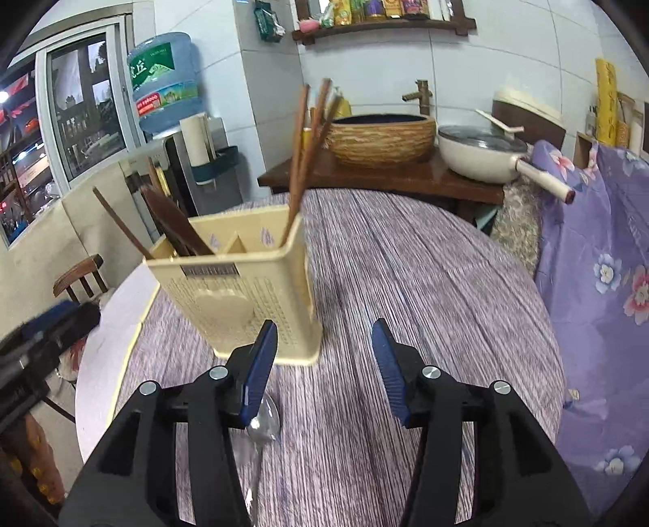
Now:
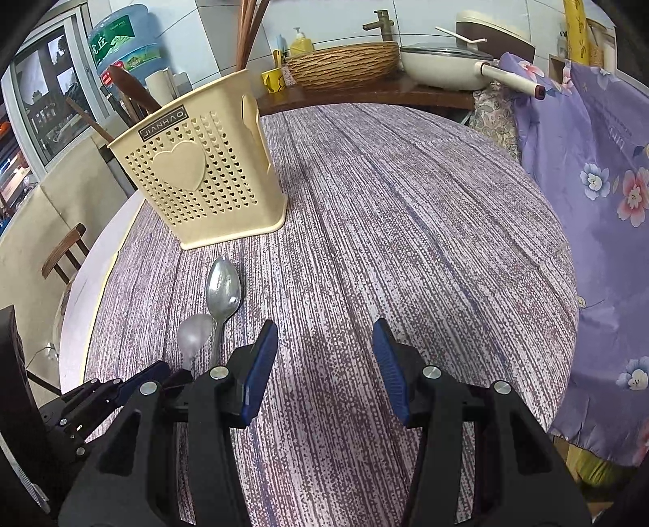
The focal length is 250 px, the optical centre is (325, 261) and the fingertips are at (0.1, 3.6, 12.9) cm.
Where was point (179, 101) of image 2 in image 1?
[232, 259]
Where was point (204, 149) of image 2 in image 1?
[252, 302]
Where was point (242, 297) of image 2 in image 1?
[279, 427]
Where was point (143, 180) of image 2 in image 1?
[181, 303]
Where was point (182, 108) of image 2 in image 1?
[233, 266]
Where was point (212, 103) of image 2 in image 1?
[267, 271]
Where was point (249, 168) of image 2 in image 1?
[294, 320]
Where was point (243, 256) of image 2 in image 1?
[279, 386]
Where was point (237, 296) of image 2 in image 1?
[276, 429]
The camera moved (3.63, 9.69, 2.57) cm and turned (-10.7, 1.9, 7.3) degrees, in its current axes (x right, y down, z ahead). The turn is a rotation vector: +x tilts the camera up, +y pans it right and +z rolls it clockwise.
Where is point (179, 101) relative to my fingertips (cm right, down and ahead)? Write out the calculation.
Match in image 1: (232, 259)
Lens distortion: too large to triangulate
Estimated depth ≈ 13.5 cm
Right of the camera ≈ -11.0 cm
Down from the camera ≈ -12.1 cm
From the fingertips = (right, down, depth) - fingertips = (-11.0, -12.1, 13.5) - (0.1, 3.6, 12.9) = (-11.1, -15.7, 0.6) cm
Between the fingers? no
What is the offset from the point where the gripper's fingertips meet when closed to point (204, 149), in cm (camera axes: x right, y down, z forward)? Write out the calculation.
Match in image 1: (252, 302)
Lens distortion: too large to triangulate
Estimated depth ≈ 17.3 cm
Right of the camera ≈ -9.9 cm
Down from the camera ≈ -9.2 cm
From the fingertips = (right, down, depth) - fingertips = (-9.9, -9.2, 17.3) - (0.1, 3.6, 12.9) = (-10.0, -12.8, 4.4) cm
Between the fingers? no
